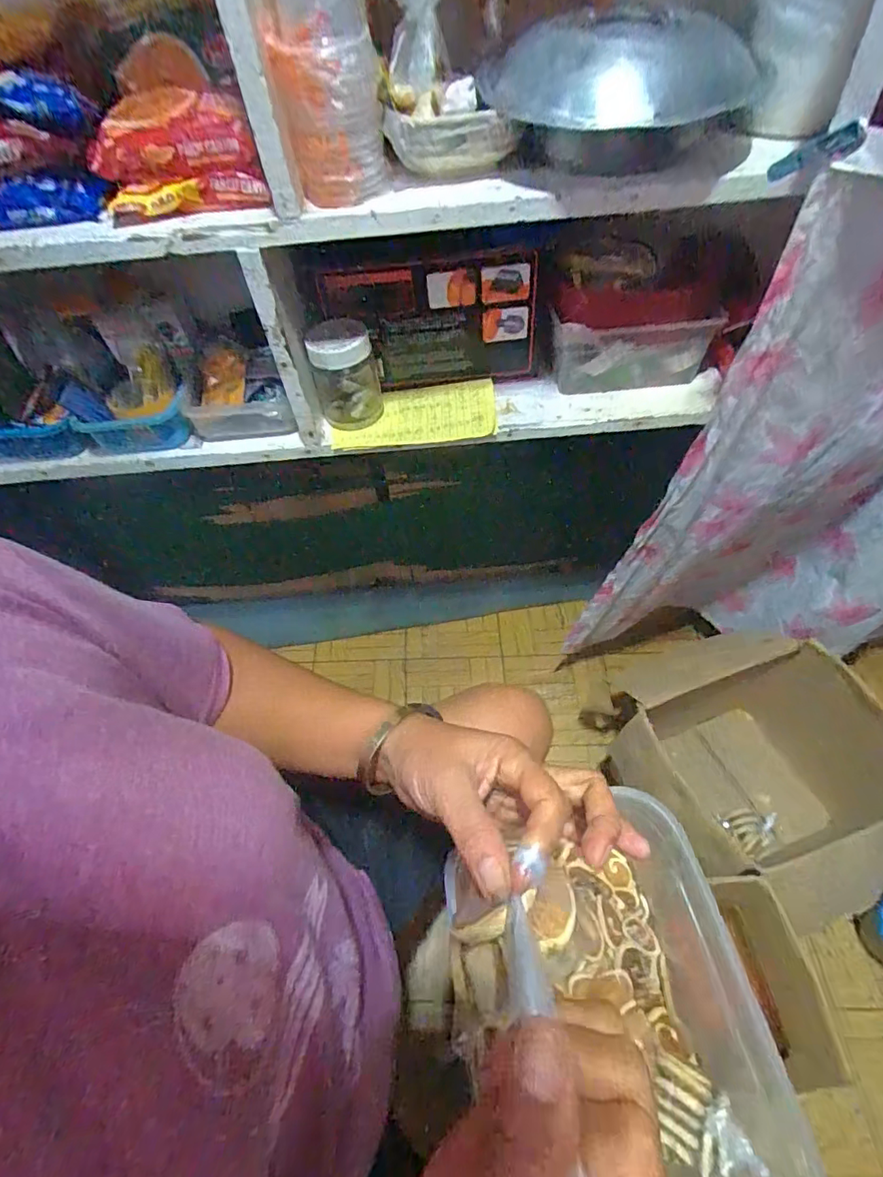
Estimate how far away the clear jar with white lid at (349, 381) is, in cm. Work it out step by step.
Endpoints: (332, 319), (361, 429)
True size ≈ 13.8 cm
Size in pixels = √((361 - 332)² + (429 - 319)²) = 114 px
Focal length ≈ 520 px
Depth = focal length × true size / size in pixels = 520 × 13.8 / 114 = 62.9 cm
